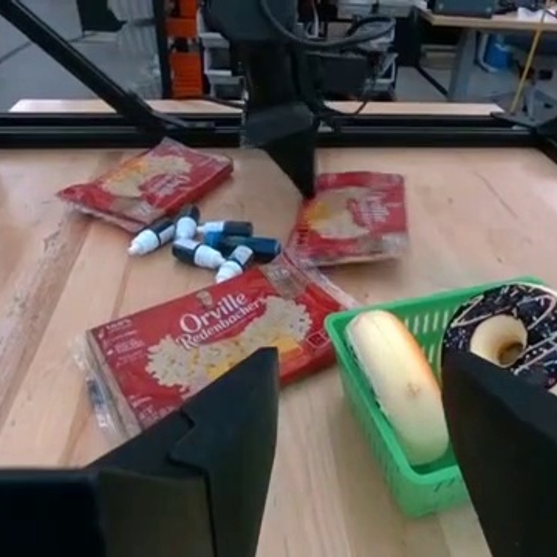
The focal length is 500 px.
width of the pale roll at (401, 379) in cm?
2.9
what is distance of the chocolate donut at (528, 336) to the camera
Measure in cm.
25.2
How far off is the chocolate donut at (528, 336) from the pale roll at (401, 379) in cm?
7.4
